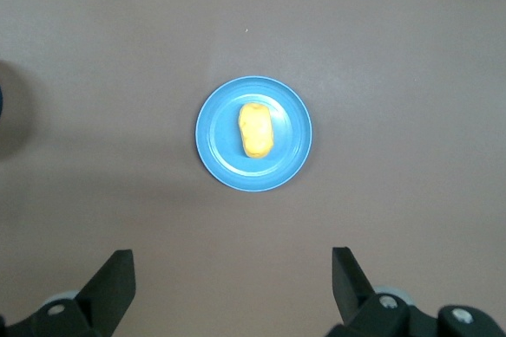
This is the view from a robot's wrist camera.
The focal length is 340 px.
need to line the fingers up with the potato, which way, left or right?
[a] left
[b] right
b
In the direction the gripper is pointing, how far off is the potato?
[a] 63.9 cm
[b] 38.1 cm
b
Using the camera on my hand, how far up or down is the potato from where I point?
1.9 cm up
